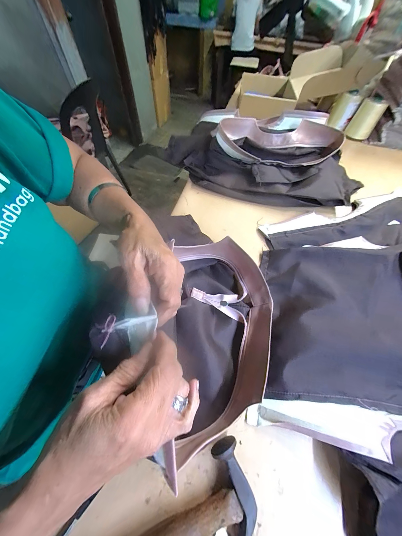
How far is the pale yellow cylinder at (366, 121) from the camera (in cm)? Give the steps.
Edges: (378, 98), (352, 139)
Real size ≈ 17.6 cm
Size in pixels = sqrt((378 - 352)^2 + (139 - 98)^2) = 49 px
Focal length ≈ 190 px
Depth = focal length * real size / size in pixels = 190 * 17.6 / 49 = 68.2 cm
